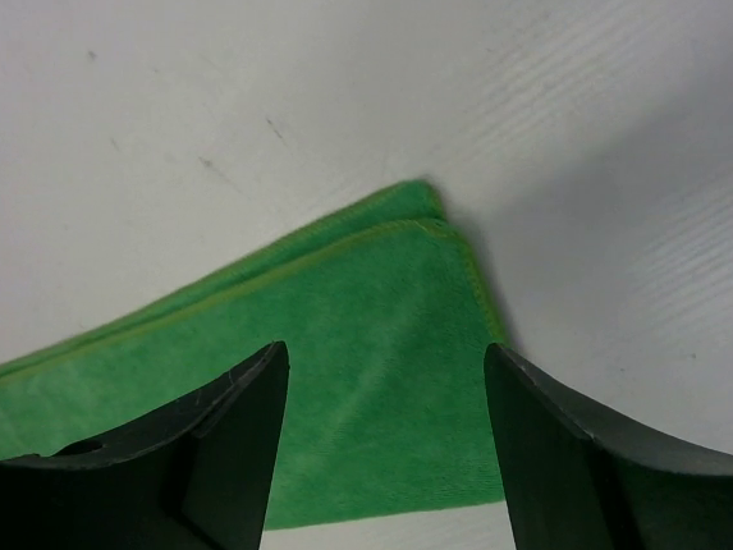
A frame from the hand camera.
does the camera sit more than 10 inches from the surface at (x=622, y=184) no
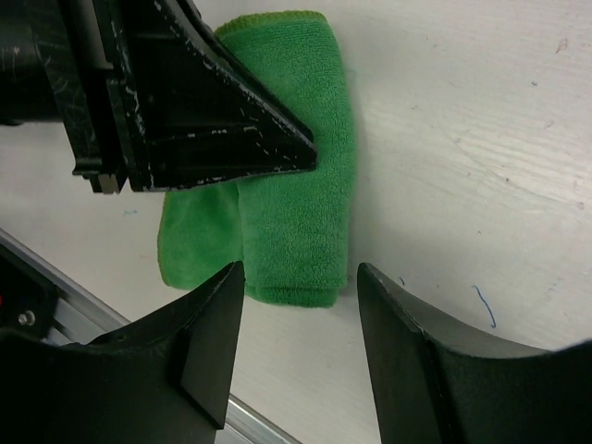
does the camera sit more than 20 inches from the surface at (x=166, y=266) no
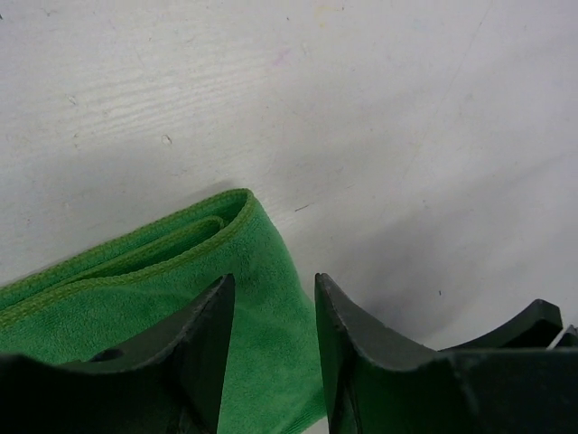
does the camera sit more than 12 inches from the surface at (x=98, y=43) no
